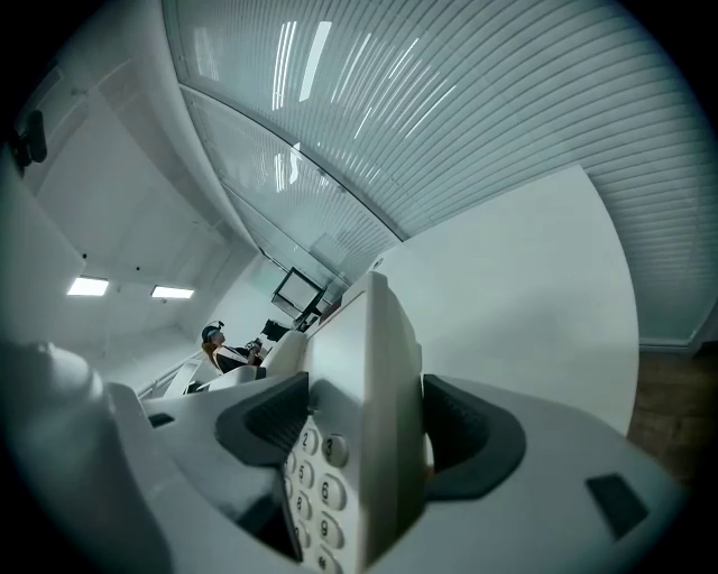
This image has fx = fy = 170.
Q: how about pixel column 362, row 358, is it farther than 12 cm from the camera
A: No.
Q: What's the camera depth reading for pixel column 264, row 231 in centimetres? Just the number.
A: 195.8
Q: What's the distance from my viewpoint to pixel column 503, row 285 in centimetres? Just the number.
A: 19.0
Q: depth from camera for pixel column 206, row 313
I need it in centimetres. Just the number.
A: 342.3
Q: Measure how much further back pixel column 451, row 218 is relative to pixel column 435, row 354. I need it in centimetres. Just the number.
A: 23.5
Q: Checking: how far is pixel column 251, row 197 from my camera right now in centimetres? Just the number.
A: 124.3
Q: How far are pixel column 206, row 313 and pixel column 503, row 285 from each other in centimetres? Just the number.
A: 526.6
